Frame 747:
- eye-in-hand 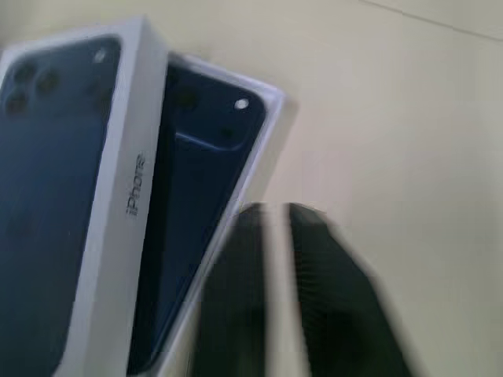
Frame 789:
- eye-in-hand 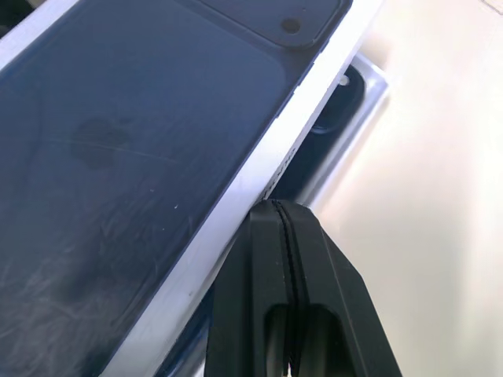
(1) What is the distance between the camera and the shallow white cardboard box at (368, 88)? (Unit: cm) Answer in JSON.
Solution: {"answer_cm": 14.7}
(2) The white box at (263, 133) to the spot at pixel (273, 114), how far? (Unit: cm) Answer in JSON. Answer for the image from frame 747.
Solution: {"answer_cm": 1.5}
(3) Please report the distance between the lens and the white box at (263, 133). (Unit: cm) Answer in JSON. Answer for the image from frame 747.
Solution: {"answer_cm": 17.8}
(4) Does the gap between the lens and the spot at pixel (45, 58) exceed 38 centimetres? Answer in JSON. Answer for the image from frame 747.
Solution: {"answer": false}
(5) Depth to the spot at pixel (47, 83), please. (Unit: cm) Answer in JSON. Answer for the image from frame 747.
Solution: {"answer_cm": 15.7}
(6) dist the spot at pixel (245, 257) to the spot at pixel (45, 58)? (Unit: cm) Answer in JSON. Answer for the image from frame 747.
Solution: {"answer_cm": 16.6}
